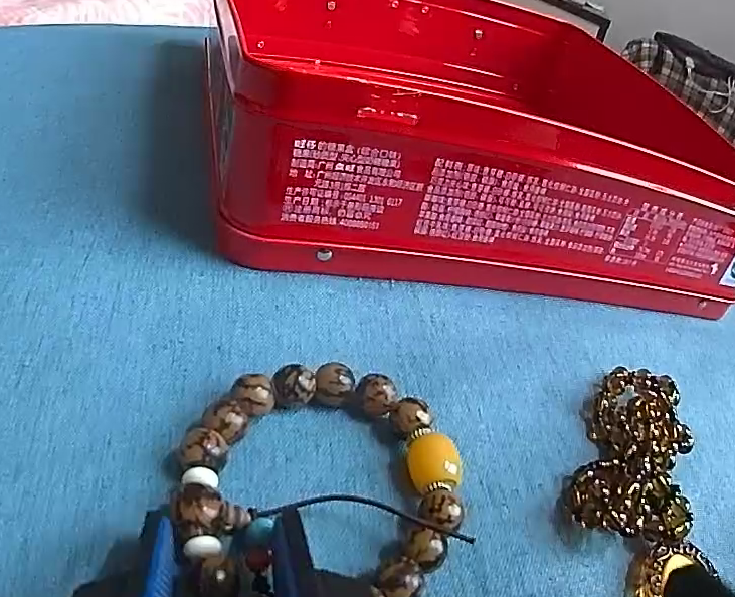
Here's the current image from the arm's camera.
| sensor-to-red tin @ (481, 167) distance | 186 mm |
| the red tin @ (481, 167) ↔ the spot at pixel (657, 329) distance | 112 mm |
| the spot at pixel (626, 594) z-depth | 137 mm |
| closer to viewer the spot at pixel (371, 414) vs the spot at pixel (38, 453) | the spot at pixel (38, 453) |
